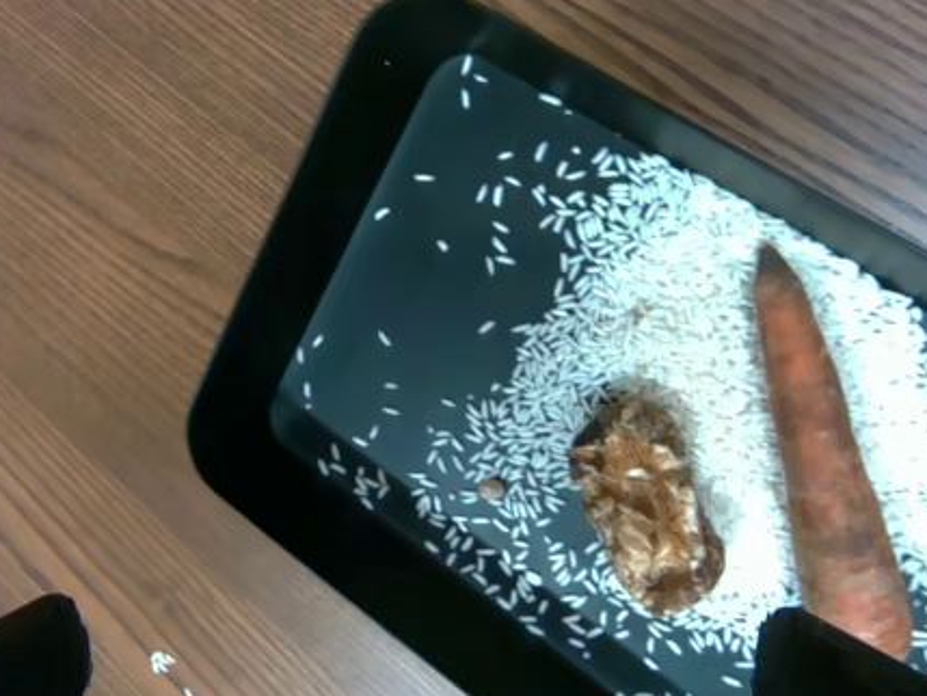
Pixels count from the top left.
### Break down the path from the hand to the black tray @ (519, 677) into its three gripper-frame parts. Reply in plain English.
Go 36 mm right, 135 mm down and 112 mm forward.

